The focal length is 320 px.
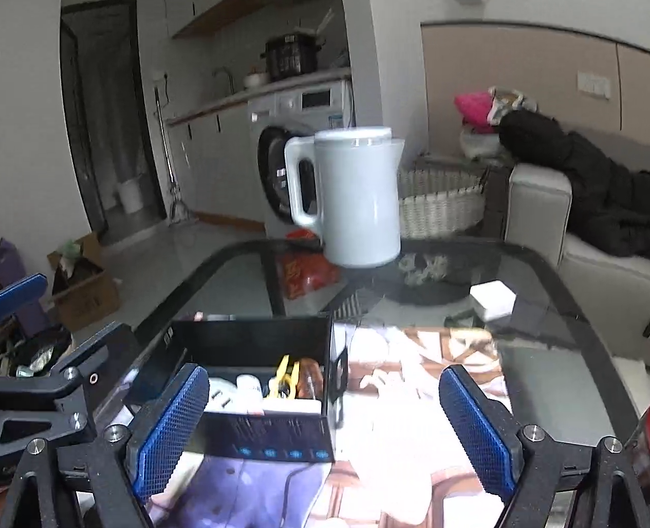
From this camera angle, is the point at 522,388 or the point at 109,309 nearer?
the point at 522,388

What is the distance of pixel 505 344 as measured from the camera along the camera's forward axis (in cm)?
32.2

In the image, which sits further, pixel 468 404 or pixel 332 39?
pixel 332 39

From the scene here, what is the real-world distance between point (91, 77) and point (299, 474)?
4126 millimetres

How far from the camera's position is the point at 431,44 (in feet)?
4.206

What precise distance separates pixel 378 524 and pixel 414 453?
0.071 m

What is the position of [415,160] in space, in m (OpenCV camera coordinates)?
(0.397, -0.459, 1.297)

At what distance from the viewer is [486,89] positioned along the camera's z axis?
1.229 m

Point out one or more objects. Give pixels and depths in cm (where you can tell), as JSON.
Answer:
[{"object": "screwdriver", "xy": [310, 379], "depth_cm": 28.9}, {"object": "small white charger block", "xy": [491, 299], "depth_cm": 37.3}, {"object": "black open box", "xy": [258, 338], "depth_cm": 31.4}, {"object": "white remote", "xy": [291, 408], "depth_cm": 19.7}, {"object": "glass table", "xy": [561, 338]}, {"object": "white electric kettle", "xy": [351, 201], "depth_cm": 49.7}]

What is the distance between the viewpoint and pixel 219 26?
1.989 meters

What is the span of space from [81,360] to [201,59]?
118.16 inches

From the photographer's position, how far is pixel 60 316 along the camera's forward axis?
3.576 ft

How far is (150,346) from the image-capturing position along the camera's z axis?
0.388m

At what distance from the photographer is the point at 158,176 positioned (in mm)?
2252

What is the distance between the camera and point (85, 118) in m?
2.126

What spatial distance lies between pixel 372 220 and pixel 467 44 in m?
1.383

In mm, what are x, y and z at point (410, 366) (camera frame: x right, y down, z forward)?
(92, 108, 314)

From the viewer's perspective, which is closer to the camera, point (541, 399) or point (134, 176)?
point (541, 399)
